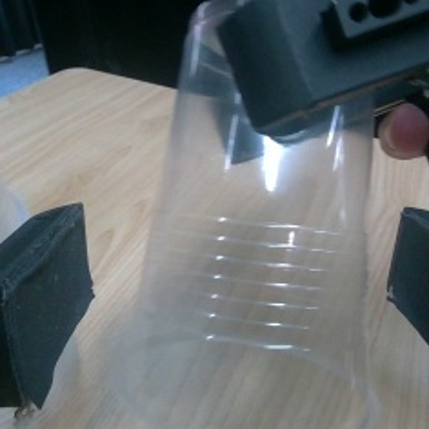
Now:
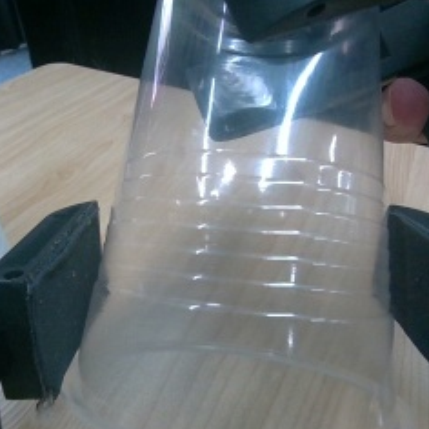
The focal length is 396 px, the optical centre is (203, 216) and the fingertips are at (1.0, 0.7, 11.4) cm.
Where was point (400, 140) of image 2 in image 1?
[406, 158]
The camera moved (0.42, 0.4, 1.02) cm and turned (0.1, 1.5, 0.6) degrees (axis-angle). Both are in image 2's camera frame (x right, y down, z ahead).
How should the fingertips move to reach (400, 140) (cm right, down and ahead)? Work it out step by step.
Same point in image 1: (406, 158)
Lens distortion: small
With the camera's turn undone = (406, 158) rotated by (-0.1, -1.5, -0.6) degrees = (392, 157)
Shift in y = 157 - 140 = 17 px
Pixels from centre = 157 - 216 = -59 px
Depth = (focal length * move down - pixels from centre * move ahead) / shift = (396 * 0.4 - (-59) * 1.02) / 17 = (158.4 - (-60.18)) / 17 = 218.58 / 17 = 12.9 cm
Right of the camera = (x - centre x) * depth / focal length = (400 - 203) * 12.9 / 396 = 6.4 cm
Down from the camera = (y - centre y) * depth / focal length = (140 - 216) * 12.9 / 396 = -2.5 cm
Offset = (right, down, depth) - fingertips = (6.4, -2.5, 12.9) - (1.0, 0.7, 11.4) = (5.4, -3.2, 1.5) cm
Is that point where the fingertips would close? no
